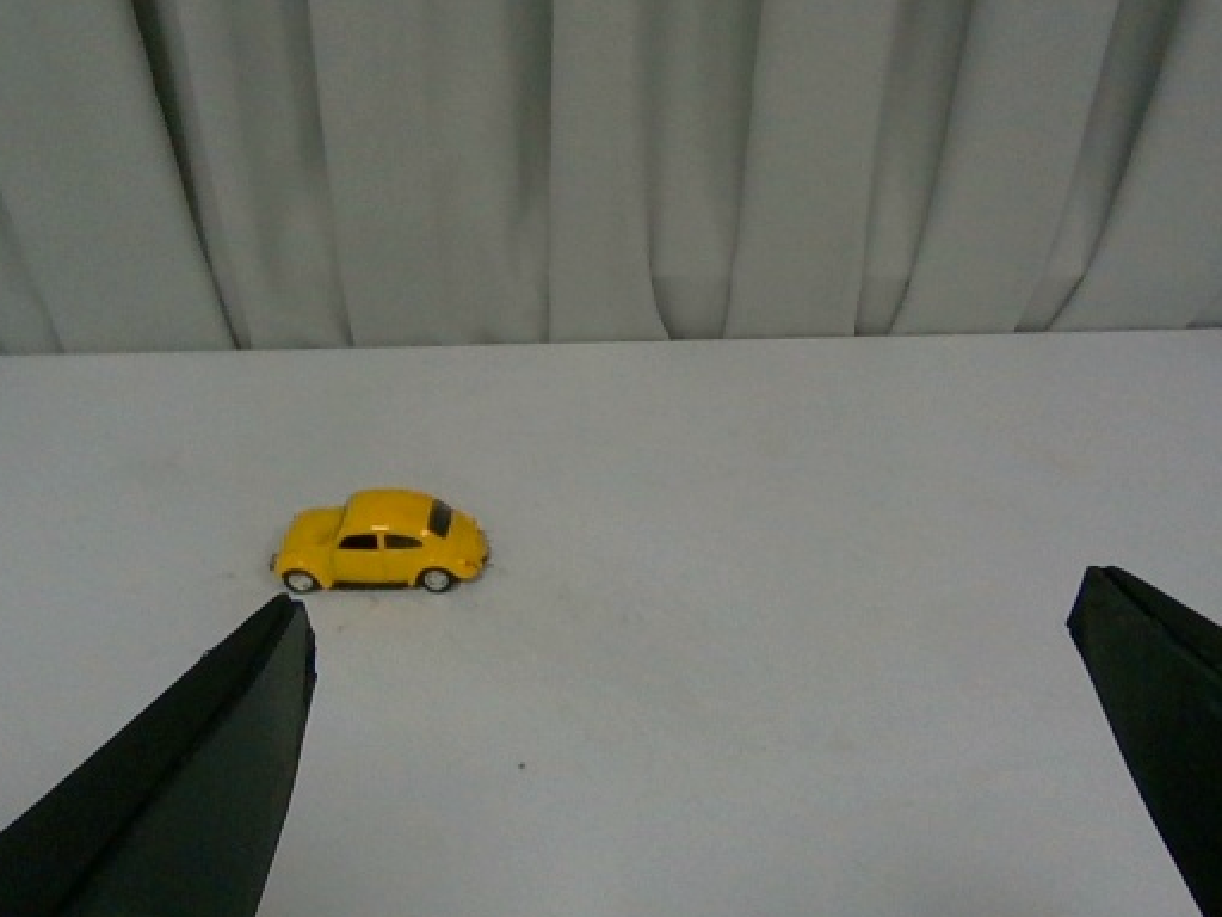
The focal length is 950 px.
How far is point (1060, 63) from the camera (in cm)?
56.1
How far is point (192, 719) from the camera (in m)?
0.079
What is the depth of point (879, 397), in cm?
61.8
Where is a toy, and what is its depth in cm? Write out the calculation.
Location: (392, 538)
Endpoints: (285, 540), (485, 540)
Span in pixels = 485 - 285 = 200 px
True span ≈ 9.8 cm
Depth = focal length · true span / span in pixels = 950 · 9.8 / 200 = 46.5 cm
